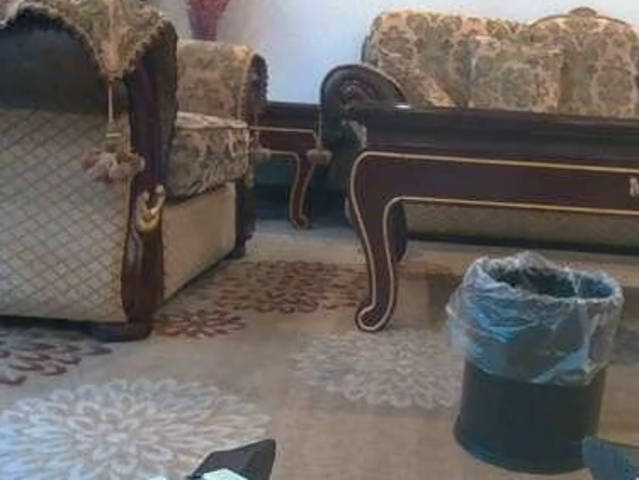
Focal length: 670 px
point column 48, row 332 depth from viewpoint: 148.9 centimetres
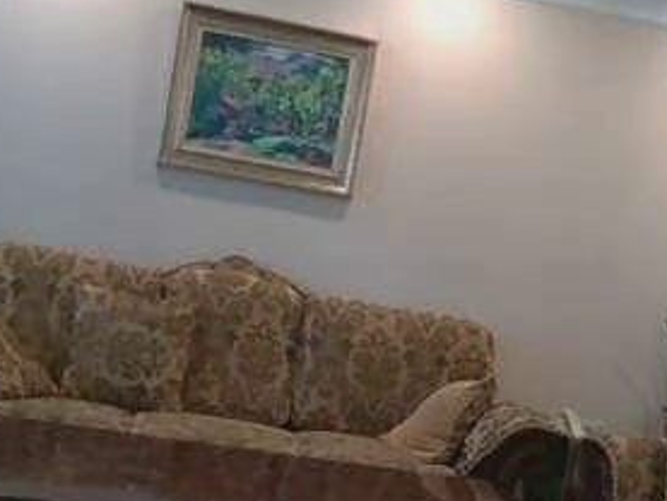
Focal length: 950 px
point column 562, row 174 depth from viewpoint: 406.3 centimetres
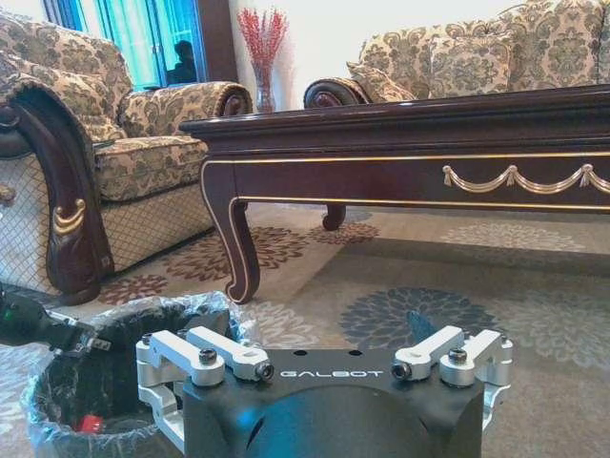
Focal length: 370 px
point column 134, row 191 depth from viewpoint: 126.1 centimetres
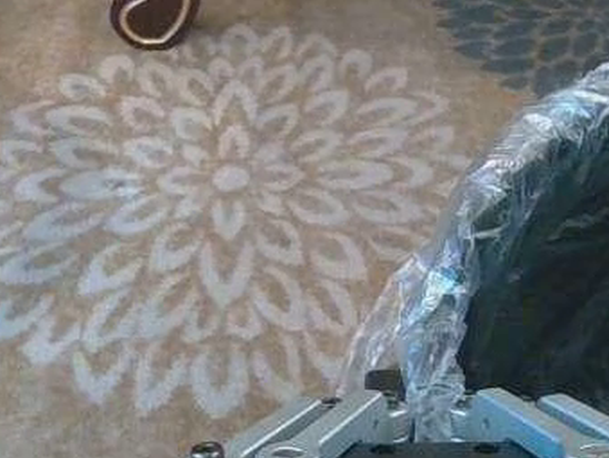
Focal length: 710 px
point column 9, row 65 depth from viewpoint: 74.5 centimetres
